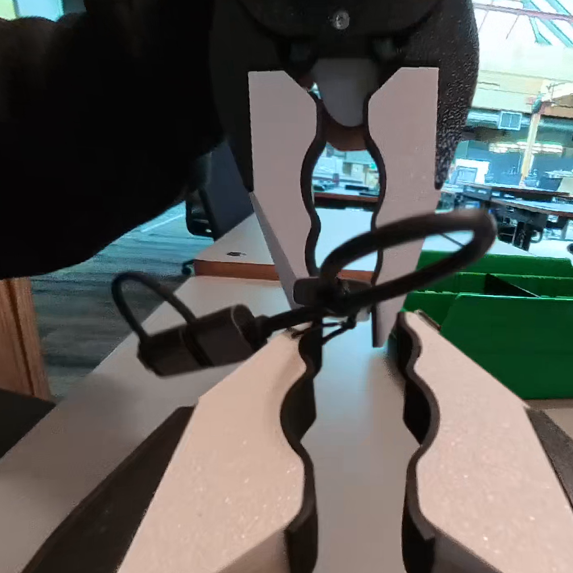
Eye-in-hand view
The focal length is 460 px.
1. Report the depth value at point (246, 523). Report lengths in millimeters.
67 millimeters.
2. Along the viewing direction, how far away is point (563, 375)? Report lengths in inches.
Close to 15 inches.
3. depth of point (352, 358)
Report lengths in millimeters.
Roughly 475 millimeters.
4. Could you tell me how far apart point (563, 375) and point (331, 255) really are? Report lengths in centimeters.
My estimate is 37 centimeters.
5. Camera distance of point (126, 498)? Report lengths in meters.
Looks like 0.07 meters.
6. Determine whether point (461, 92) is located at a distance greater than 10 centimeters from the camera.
Yes.
